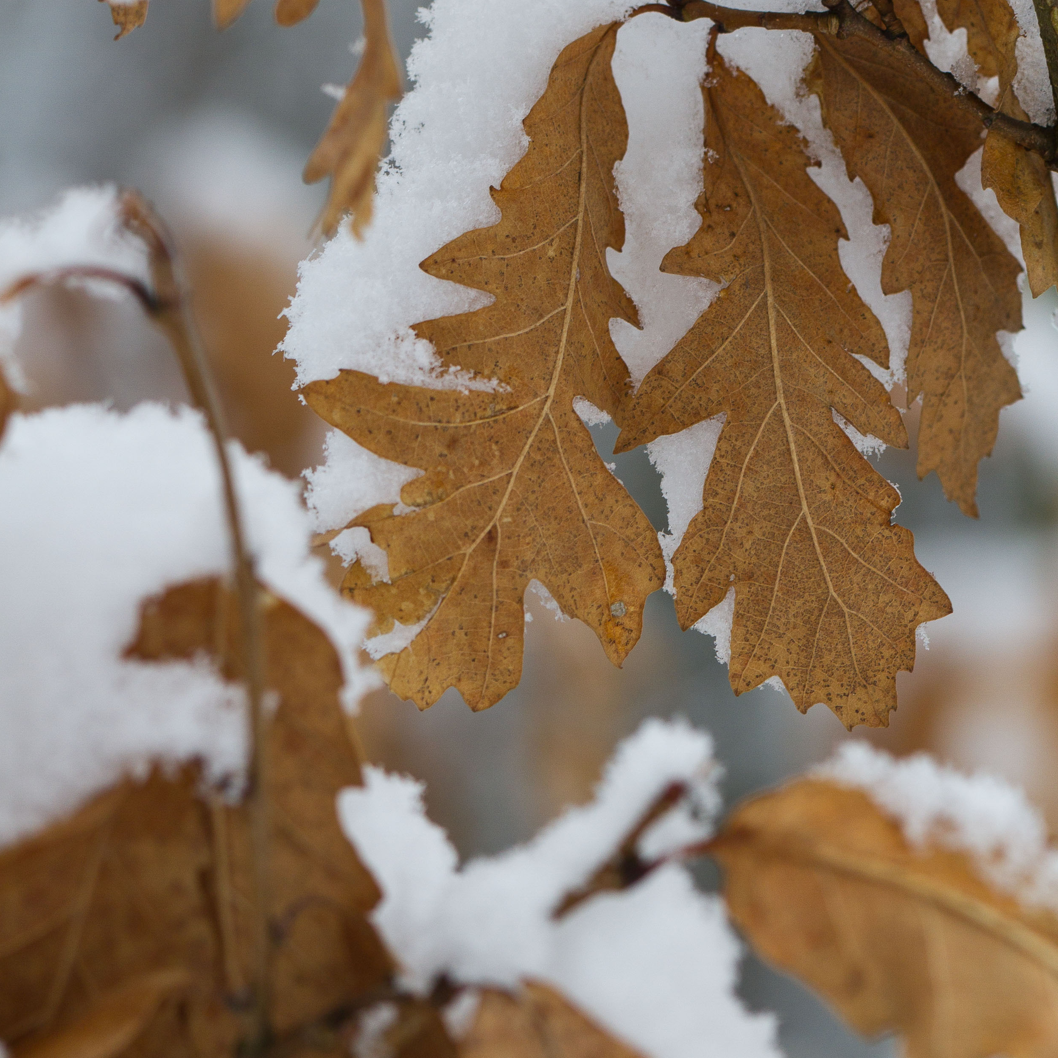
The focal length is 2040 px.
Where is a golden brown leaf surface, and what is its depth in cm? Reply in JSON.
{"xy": [514, 426], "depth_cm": 30.7}
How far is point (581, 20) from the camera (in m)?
0.309
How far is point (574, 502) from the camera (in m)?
0.310
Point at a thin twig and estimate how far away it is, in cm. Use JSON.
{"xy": [871, 35], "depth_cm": 29.7}
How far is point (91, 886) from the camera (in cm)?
23.0
